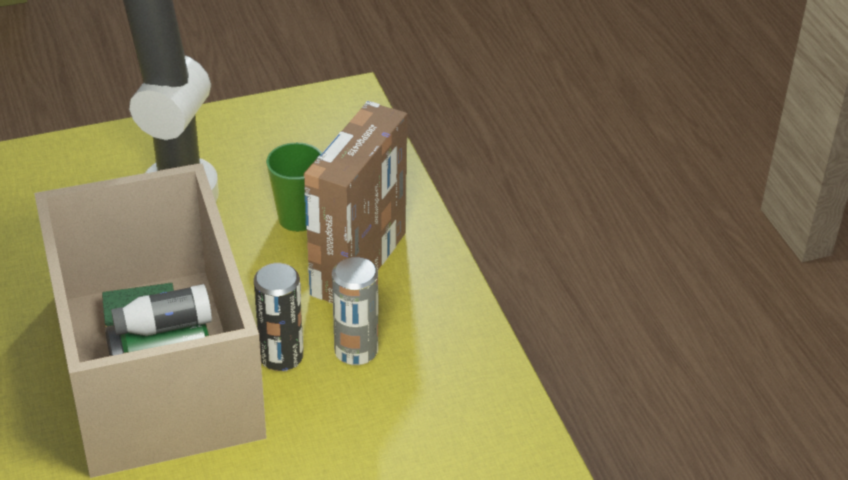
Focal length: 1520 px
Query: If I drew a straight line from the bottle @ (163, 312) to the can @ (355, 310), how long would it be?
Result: Around 22 centimeters.
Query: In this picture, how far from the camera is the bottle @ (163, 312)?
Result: Close to 171 centimeters.
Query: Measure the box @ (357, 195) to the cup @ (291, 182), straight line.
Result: Straight line: 16 centimeters.
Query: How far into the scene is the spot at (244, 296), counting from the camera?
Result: The spot at (244, 296) sits about 167 centimeters away.
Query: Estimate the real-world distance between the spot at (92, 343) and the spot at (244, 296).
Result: Approximately 27 centimeters.
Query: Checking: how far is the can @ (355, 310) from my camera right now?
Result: Roughly 176 centimeters from the viewpoint.
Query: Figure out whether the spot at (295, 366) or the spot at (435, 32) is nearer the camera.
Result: I'd say the spot at (295, 366).
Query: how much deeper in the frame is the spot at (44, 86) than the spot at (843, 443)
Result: Approximately 75 centimeters.
